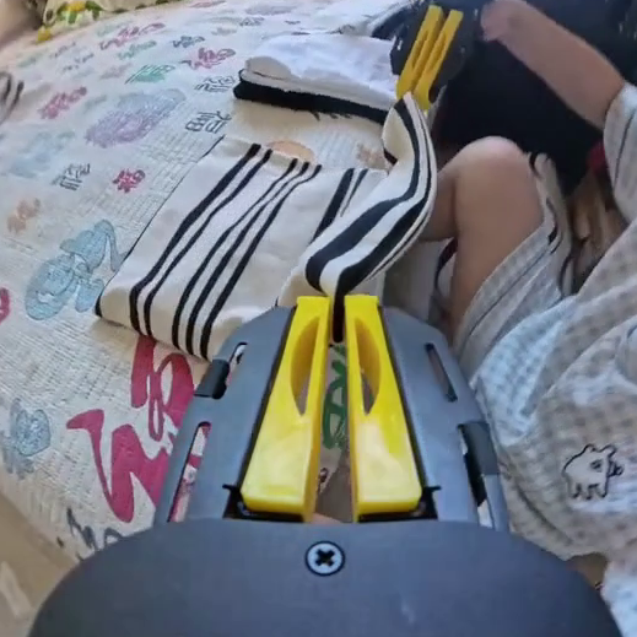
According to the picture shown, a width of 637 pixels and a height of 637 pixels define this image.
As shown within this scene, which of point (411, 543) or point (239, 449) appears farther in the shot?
point (239, 449)

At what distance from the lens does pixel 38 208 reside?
16.17 inches

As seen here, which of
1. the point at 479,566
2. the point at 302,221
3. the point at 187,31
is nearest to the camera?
the point at 479,566

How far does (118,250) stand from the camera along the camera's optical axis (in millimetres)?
383

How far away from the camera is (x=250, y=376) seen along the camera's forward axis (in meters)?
0.089

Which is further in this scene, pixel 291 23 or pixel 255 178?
pixel 291 23

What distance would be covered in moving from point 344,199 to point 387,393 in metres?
0.356

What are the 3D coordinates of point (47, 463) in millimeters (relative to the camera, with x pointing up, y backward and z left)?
(-144, -259, 262)

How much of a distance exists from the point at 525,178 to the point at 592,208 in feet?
1.887

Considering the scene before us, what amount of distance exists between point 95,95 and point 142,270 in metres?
0.563

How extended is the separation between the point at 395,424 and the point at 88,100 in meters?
0.848

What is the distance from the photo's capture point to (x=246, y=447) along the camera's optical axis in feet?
0.240

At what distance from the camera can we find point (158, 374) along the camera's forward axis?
304mm

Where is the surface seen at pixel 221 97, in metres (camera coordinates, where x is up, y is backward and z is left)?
(0.390, -0.524, 0.179)

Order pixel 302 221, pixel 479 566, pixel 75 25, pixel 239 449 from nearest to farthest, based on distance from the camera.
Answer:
1. pixel 479 566
2. pixel 239 449
3. pixel 302 221
4. pixel 75 25

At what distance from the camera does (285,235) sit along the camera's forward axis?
36.9 centimetres

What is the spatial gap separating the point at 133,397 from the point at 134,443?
0.045m

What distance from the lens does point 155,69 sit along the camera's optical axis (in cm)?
58.6

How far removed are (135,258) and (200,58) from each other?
56.8cm

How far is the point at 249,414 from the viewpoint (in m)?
0.080

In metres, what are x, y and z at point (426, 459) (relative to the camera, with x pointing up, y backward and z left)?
(-0.031, -0.069, -0.023)

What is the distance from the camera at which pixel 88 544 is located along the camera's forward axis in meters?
0.236
